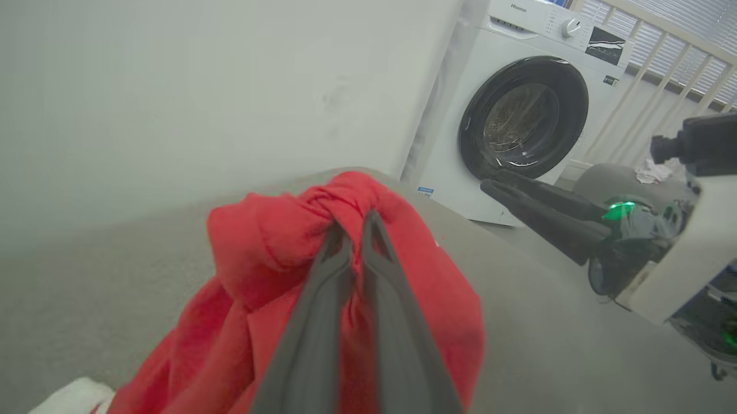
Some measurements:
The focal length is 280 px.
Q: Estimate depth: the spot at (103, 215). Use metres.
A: 0.437 m
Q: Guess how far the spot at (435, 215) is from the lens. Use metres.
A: 0.552 m
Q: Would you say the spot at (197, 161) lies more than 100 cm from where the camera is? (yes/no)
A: No
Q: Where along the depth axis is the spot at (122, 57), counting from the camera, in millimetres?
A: 368 mm
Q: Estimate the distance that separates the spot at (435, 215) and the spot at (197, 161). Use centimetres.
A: 45.7 cm
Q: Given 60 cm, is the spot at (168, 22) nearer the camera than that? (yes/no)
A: Yes
